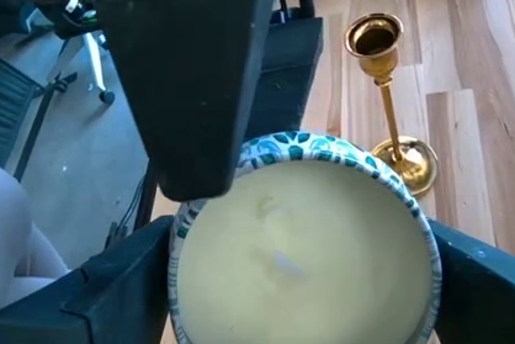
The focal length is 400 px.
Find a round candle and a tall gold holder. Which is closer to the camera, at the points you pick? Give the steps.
Round candle: pixel (306, 260), depth ≈ 9.4 cm
Tall gold holder: pixel (373, 35), depth ≈ 24.0 cm
Comparison: 9.4 < 24.0
Closer to the camera: round candle
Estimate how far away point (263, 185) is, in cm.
8.9
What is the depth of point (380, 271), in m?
0.092
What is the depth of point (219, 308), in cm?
9.2
